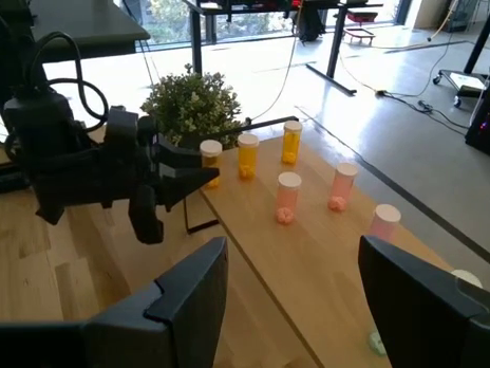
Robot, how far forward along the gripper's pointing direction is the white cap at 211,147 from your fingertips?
35.6 cm
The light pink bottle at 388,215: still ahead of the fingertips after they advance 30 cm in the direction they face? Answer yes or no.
no
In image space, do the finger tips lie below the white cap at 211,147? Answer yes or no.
yes
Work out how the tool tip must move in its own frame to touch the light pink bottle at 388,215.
right: 11.4 cm, down: 9.2 cm and forward: 22.6 cm
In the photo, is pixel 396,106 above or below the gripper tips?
above
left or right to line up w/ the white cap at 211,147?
left
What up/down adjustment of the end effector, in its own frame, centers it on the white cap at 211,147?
down: 5.2 cm
